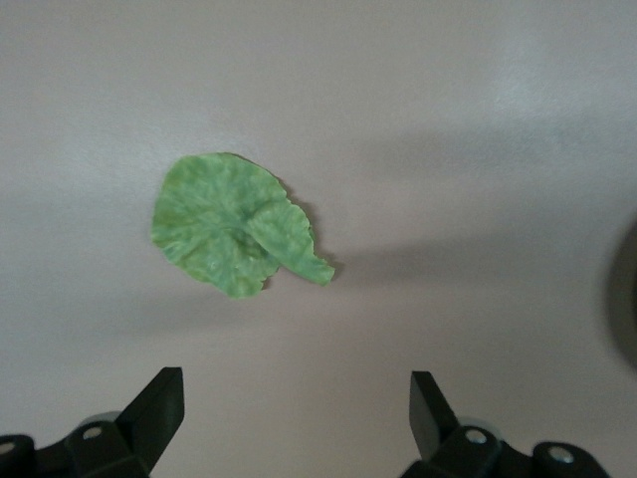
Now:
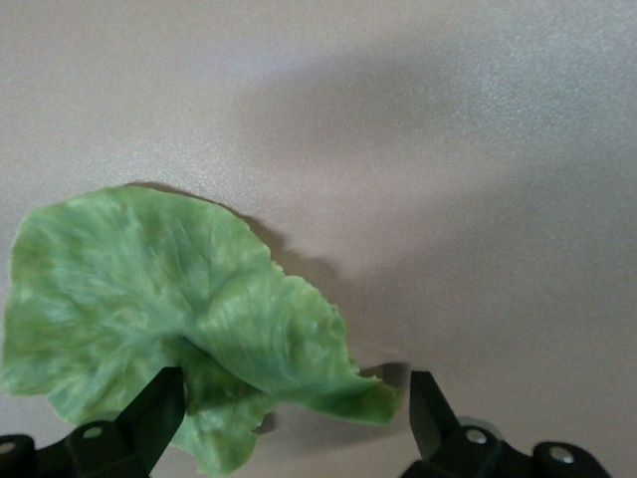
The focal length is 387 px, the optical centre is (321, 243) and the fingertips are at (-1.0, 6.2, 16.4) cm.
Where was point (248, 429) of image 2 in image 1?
[259, 279]
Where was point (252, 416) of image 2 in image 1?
[262, 274]
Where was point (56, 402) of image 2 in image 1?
[166, 253]
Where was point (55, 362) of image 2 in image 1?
[175, 230]
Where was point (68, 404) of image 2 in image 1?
[172, 254]
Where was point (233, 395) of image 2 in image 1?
[255, 261]
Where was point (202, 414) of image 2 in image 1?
[238, 268]
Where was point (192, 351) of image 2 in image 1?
[239, 237]
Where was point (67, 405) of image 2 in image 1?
[172, 255]
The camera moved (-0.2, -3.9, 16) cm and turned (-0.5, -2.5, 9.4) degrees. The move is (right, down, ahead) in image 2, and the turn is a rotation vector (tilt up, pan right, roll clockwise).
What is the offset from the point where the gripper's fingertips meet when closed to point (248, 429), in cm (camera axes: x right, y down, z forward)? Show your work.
Match in image 1: (259, 279)
Lens distortion: small
With the camera's turn undone = (259, 279) rotated by (0.5, 2.5, -9.4) degrees = (283, 284)
Disparity in y = 284 - 429 = -145 px
Pixels from centre = 284 - 243 = 41 px
Depth = (focal length * move down - pixels from centre * move ahead) / disparity = (387 * (-3.9) - 41 * 16) / (-145) = (-1509.3 - 656) / (-145) = -2165.3 / (-145) = 14.9 cm
Right of the camera = (x - centre x) * depth / focal length = (248 - 321) * 14.9 / 387 = -2.8 cm
Down from the camera = (y - centre y) * depth / focal length = (429 - 243) * 14.9 / 387 = 7.2 cm
From the fingertips = (right, down, depth) - fingertips = (-2.8, 7.2, 14.9) - (-1.0, 6.2, 16.4) = (-1.8, 1.0, -1.5) cm
Would closing now pinch that exact spot? yes
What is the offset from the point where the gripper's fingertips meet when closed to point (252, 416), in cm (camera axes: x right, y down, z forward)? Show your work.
Match in image 1: (262, 274)
Lens distortion: small
With the camera's turn undone = (262, 274) rotated by (0.5, 2.5, -9.4) degrees = (285, 278)
Disparity in y = 278 - 416 = -138 px
Pixels from centre = 278 - 243 = 35 px
Depth = (focal length * move down - pixels from centre * move ahead) / disparity = (387 * (-3.9) - 35 * 16) / (-138) = (-1509.3 - 560) / (-138) = -2069.3 / (-138) = 15.0 cm
Right of the camera = (x - centre x) * depth / focal length = (252 - 321) * 15.0 / 387 = -2.7 cm
Down from the camera = (y - centre y) * depth / focal length = (416 - 243) * 15.0 / 387 = 6.7 cm
From the fingertips = (right, down, depth) - fingertips = (-2.7, 6.7, 15.0) - (-1.0, 6.2, 16.4) = (-1.7, 0.5, -1.4) cm
Would closing now pinch that exact spot? yes
